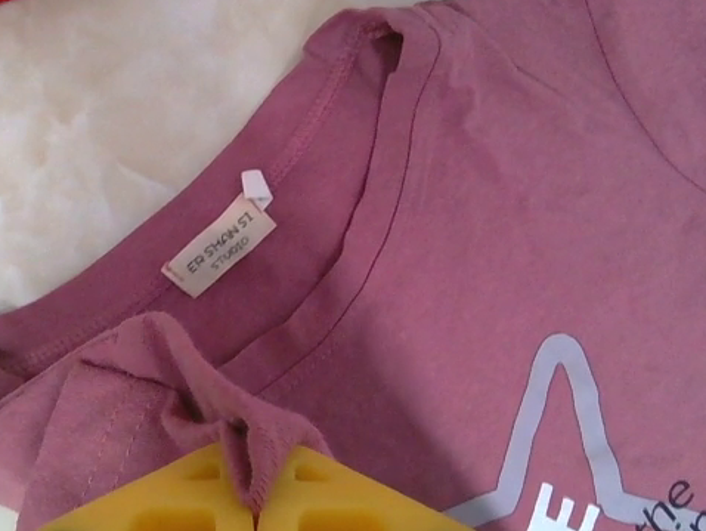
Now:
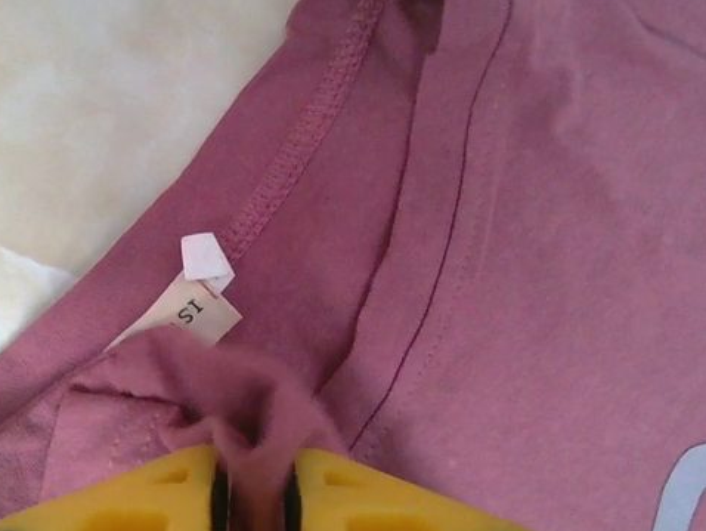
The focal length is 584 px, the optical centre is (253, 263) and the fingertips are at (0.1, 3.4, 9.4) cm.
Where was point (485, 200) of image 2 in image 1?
[423, 167]
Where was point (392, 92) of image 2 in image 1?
[367, 95]
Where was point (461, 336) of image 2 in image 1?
[408, 253]
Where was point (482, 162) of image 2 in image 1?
[421, 143]
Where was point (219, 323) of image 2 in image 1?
[262, 229]
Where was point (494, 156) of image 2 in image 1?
[428, 140]
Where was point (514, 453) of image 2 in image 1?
[441, 331]
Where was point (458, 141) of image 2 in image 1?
[407, 129]
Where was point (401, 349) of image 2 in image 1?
[370, 259]
